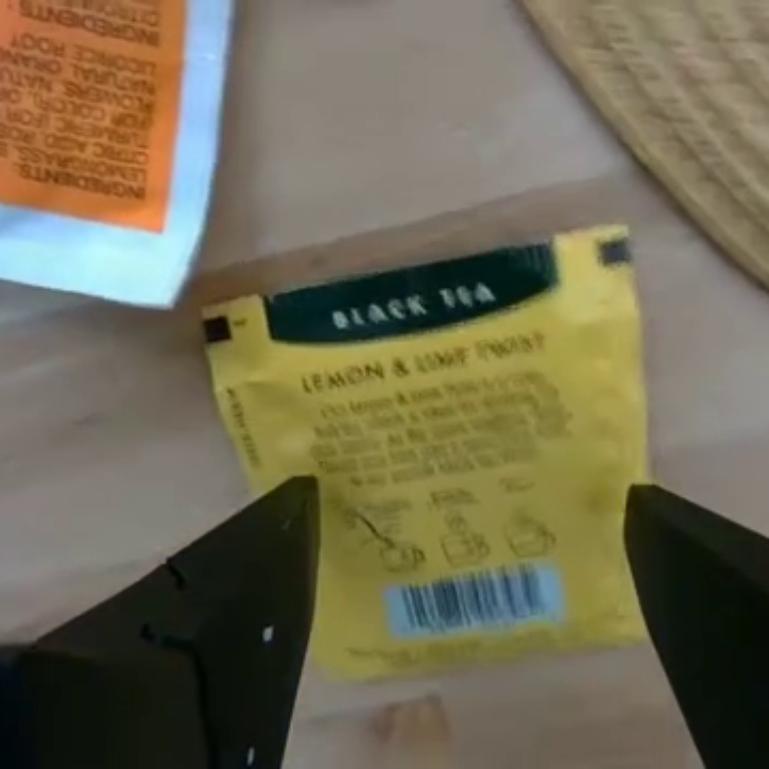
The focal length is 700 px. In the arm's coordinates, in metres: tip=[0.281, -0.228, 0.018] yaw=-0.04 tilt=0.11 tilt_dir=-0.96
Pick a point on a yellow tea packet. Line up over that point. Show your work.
Yellow tea packet: at (434, 447)
Where the gripper would land: (477, 490)
Offset right in the picture ≈ -0.006 m
Offset up in the picture ≈ 0.008 m
Picture right, in the arm's axes = (cos(yaw), sin(yaw)) = (cos(-0.04), sin(-0.04)) = (0.999, -0.040)
Picture up, in the arm's axes = (-sin(yaw), cos(yaw)) = (0.040, 0.999)
Move = offset right × picture right + offset up × picture up = -0.006 × (0.999, -0.040) + 0.008 × (0.040, 0.999) = (-0.006, 0.008) m
New position = tip + move = (0.281, -0.228) + (-0.006, 0.008) = (0.275, -0.220) m
Distance to move = √((-0.006)² + 0.008²) = 0.010 m
Lined up before moving (within 0.02 m)? 0.010 < 0.02, so yes
